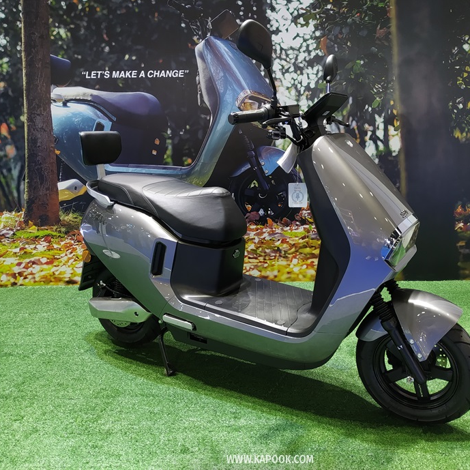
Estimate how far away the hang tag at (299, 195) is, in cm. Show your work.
Opposite edges: (298, 182), (298, 208)
True size ≈ 8.9 cm
Size in the image = 208 - 182 = 26 px
Focal length ≈ 450 px
Distance = focal length · true size / size in the image = 450 · 8.9 / 26 = 154.0 cm
